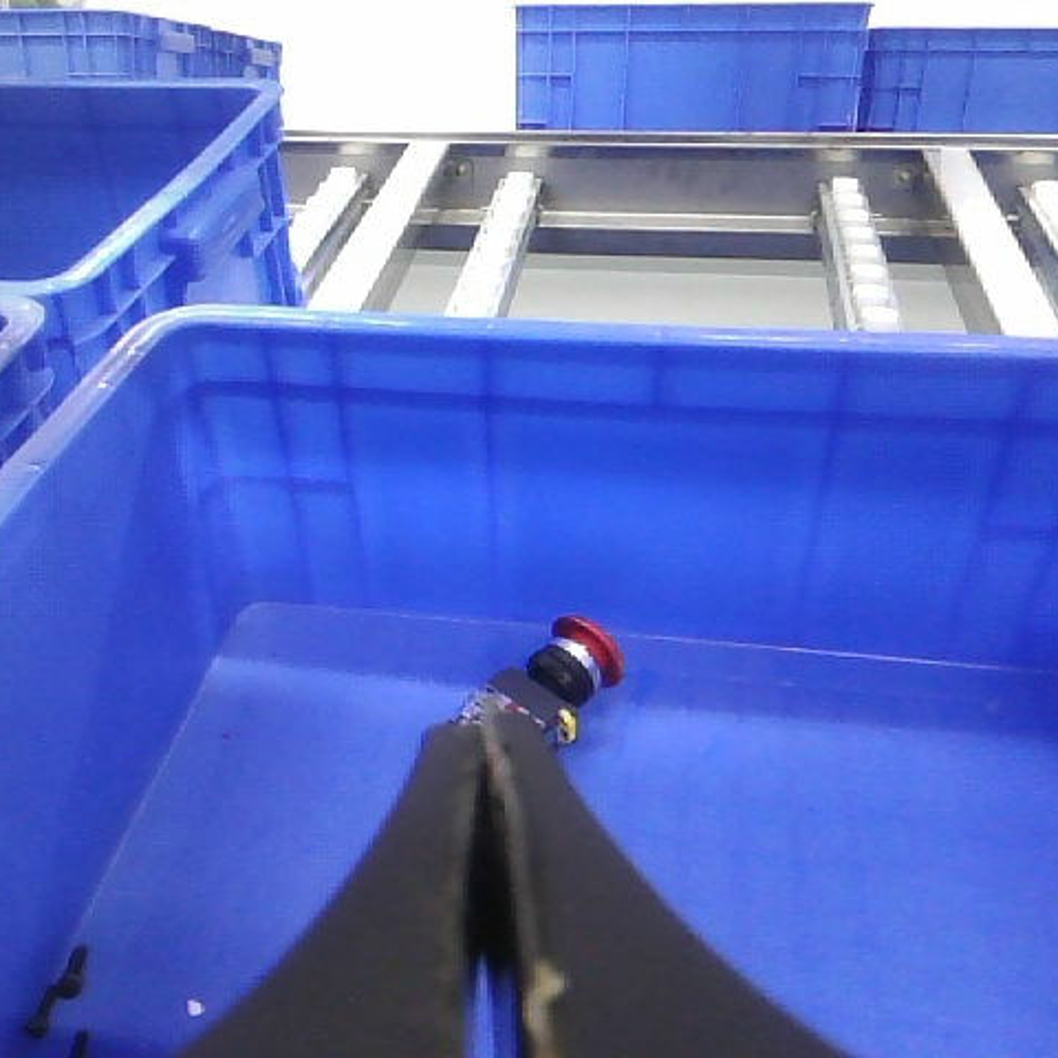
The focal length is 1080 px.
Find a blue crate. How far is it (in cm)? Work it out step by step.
Location: (750, 67)
Edges: (519, 67), (860, 67)
Span in the image = 860 - 519 = 341 px
Physical span ≈ 41.8 cm
Distance from the camera = focal length * physical span / span in the image = 1080 * 41.8 / 341 = 132.4 cm
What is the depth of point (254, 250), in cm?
69.8
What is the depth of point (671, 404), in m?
0.44
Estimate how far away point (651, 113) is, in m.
1.39
